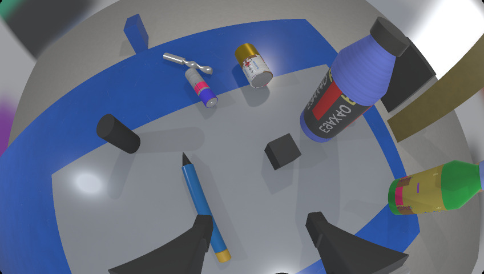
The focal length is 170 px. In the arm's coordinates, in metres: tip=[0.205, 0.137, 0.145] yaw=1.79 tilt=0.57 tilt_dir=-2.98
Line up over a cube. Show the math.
Cube: pixel (282, 151)
Spot straight below the gripper: (250, 212)
Error right in the image ≈ 0.031 m
Error up in the image ≈ 0.063 m
Image right, in the arm's axes = (cos(yaw), sin(yaw)) = (cos(1.79), sin(1.79)) = (-0.217, 0.976)
Image up, in the arm's axes = (-sin(yaw), cos(yaw)) = (-0.976, -0.217)
Move = error right × image right + error up × image up = 0.031 × (-0.217, 0.976) + 0.063 × (-0.976, -0.217) = (-0.068, 0.017) m
Target = tip + move = (0.205, 0.137) + (-0.068, 0.017) = (0.137, 0.154) m
Distance to move = √((-0.068)² + 0.017²) = 0.070 m
Lined up before the move (within 0.02 m)? 0.070 ≥ 0.02, so no
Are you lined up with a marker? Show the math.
Marker: pixel (204, 208)
Spot straight below the gripper: (250, 212)
Error right in the image ≈ -0.048 m
Error up in the image ≈ 0.005 m
Image right, in the arm's axes = (cos(yaw), sin(yaw)) = (cos(1.79), sin(1.79)) = (-0.217, 0.976)
Image up, in the arm's axes = (-sin(yaw), cos(yaw)) = (-0.976, -0.217)
Move = error right × image right + error up × image up = -0.048 × (-0.217, 0.976) + 0.005 × (-0.976, -0.217) = (0.006, -0.048) m
Target = tip + move = (0.205, 0.137) + (0.006, -0.048) = (0.211, 0.089) m
Distance to move = √(0.006² + (-0.048)²) = 0.048 m
Lined up (within 0.02 m)? 0.048 ≥ 0.02, so no
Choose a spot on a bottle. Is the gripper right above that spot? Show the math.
Bottle: pixel (354, 81)
Spot straight below the gripper: (250, 212)
Error right in the image ≈ 0.073 m
Error up in the image ≈ 0.091 m
Image right, in the arm's axes = (cos(yaw), sin(yaw)) = (cos(1.79), sin(1.79)) = (-0.217, 0.976)
Image up, in the arm's axes = (-sin(yaw), cos(yaw)) = (-0.976, -0.217)
Move = error right × image right + error up × image up = 0.073 × (-0.217, 0.976) + 0.091 × (-0.976, -0.217) = (-0.105, 0.052) m
Target = tip + move = (0.205, 0.137) + (-0.105, 0.052) = (0.100, 0.189) m
Distance to move = √((-0.105)² + 0.052²) = 0.117 m
Lined up (within 0.02 m)? 0.117 ≥ 0.02, so no
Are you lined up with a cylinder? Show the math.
Cylinder: pixel (117, 134)
Spot straight below the gripper: (250, 212)
Error right in the image ≈ -0.144 m
Error up in the image ≈ 0.071 m
Image right, in the arm's axes = (cos(yaw), sin(yaw)) = (cos(1.79), sin(1.79)) = (-0.217, 0.976)
Image up, in the arm's axes = (-sin(yaw), cos(yaw)) = (-0.976, -0.217)
Move = error right × image right + error up × image up = -0.144 × (-0.217, 0.976) + 0.071 × (-0.976, -0.217) = (-0.038, -0.156) m
Target = tip + move = (0.205, 0.137) + (-0.038, -0.156) = (0.167, -0.019) m
Distance to move = √((-0.038)² + (-0.156)²) = 0.161 m
Lined up (within 0.02 m)? 0.161 ≥ 0.02, so no
